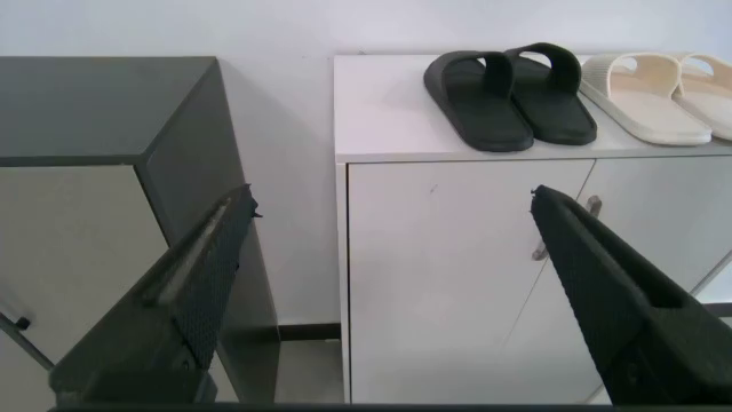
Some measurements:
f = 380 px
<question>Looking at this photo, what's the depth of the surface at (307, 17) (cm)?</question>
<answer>I'd estimate 45.4cm.</answer>
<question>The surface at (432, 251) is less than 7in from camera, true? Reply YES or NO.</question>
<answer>NO</answer>
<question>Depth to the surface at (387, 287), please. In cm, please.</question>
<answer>Depth: 41.5cm.</answer>
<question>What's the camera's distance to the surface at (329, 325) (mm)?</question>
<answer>Looks like 870mm.</answer>
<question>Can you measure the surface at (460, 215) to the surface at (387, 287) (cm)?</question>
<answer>~12.1cm</answer>
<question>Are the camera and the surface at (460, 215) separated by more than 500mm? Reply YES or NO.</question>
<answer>NO</answer>
